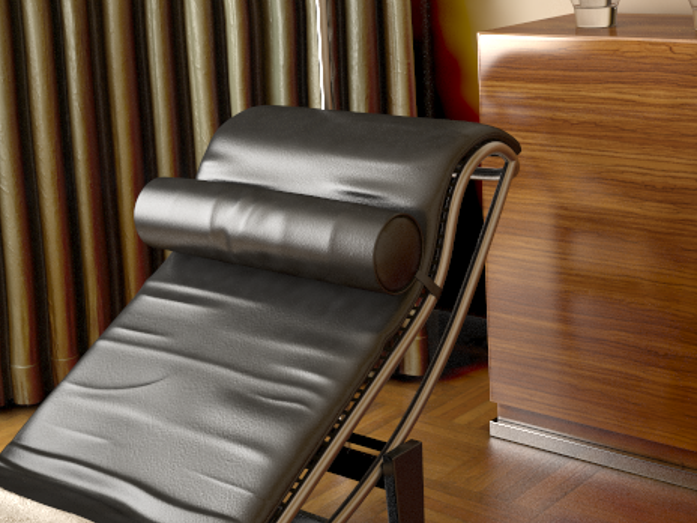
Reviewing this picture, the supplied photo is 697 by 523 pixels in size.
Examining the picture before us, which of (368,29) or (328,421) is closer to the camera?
(328,421)

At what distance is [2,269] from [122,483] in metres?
1.32

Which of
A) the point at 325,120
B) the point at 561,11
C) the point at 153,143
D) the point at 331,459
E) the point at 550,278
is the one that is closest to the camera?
the point at 331,459

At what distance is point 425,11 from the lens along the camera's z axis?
335cm

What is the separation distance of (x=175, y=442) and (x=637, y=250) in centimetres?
103

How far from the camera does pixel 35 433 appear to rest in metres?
2.23

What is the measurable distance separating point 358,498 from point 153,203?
2.13 feet

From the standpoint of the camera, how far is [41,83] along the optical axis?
122 inches

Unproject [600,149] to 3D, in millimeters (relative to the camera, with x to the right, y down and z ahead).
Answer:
(499, -221, 2618)

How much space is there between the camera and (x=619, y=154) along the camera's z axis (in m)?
2.59

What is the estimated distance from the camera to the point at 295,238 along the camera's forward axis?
214 centimetres

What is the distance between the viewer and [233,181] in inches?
95.1

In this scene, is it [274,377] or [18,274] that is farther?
[18,274]

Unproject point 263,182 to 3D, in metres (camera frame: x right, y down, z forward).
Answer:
(-0.15, -0.14, 2.37)

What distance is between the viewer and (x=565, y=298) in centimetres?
276

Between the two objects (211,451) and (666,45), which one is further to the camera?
(666,45)

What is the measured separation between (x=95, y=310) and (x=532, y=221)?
114 cm

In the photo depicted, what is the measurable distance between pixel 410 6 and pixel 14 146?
1042 mm

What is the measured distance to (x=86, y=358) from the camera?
2330 mm

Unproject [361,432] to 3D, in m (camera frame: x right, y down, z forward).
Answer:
(0.03, 0.38, 3.05)

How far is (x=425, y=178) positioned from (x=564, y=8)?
1.10m

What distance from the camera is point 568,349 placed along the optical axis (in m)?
2.79

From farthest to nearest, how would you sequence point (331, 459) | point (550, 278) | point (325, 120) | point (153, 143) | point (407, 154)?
point (153, 143) → point (550, 278) → point (325, 120) → point (407, 154) → point (331, 459)
